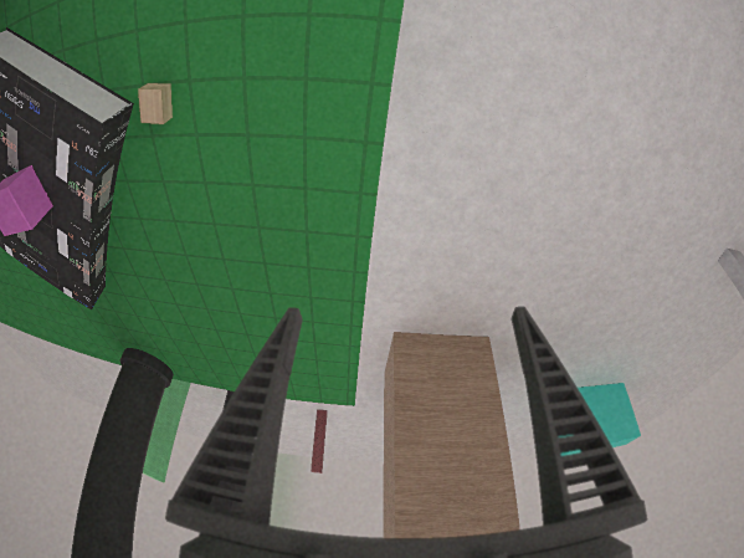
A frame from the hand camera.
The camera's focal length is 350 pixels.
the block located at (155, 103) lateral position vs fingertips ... left: 153 millimetres
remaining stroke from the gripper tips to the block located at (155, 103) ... 115 millimetres
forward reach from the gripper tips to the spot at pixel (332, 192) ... 131 millimetres
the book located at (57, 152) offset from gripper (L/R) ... left: 243 millimetres
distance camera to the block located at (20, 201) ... 145 millimetres
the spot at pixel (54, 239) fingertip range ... 331 millimetres
